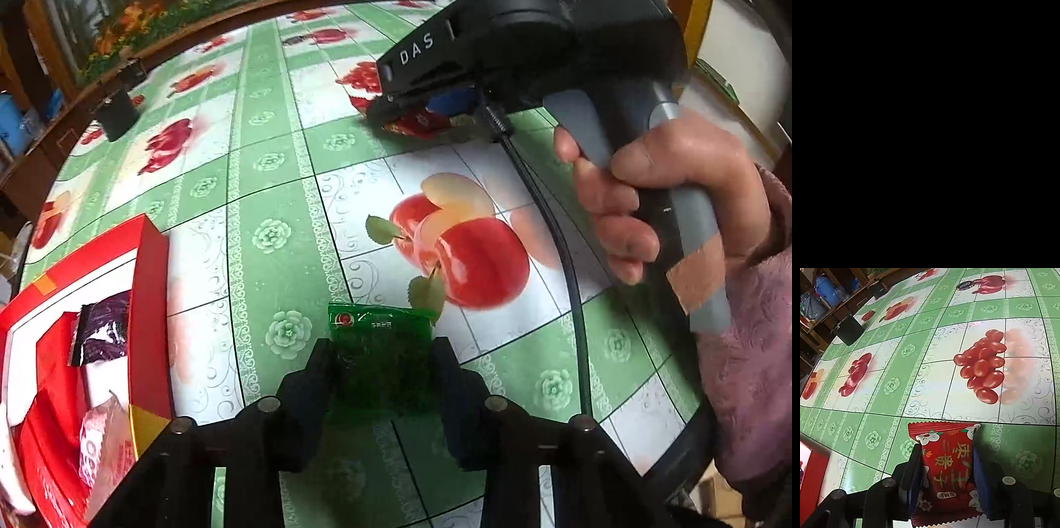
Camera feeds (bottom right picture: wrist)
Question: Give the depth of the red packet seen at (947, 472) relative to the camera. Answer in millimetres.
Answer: 96

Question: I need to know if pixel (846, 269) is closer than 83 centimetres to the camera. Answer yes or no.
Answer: No.

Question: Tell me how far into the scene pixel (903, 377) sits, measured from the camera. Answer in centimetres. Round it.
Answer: 21

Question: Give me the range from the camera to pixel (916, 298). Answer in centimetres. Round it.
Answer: 34

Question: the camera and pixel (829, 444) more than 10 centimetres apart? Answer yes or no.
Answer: Yes.

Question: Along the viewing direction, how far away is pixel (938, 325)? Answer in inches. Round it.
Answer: 9

